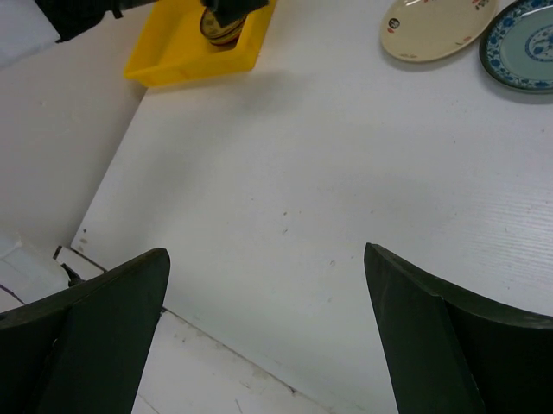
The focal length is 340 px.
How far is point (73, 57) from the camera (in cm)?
74.3
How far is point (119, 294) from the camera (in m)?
0.103
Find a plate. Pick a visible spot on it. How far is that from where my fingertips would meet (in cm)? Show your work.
Where the fingertips would meet: pixel (266, 253), depth ≈ 14.9 cm
Plate: pixel (421, 30), depth ≈ 48.8 cm
Ahead = object depth − fingertip depth = 48.8 − 14.9 = 33.9 cm
Right of the fingertips ≈ 21.2 cm
Down from the fingertips ≈ -27.8 cm
Straight-line distance = √(ahead² + right² + down²) = √(33.9² + 21.2² + (-27.8)²) = 48.7 cm
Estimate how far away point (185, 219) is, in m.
0.610
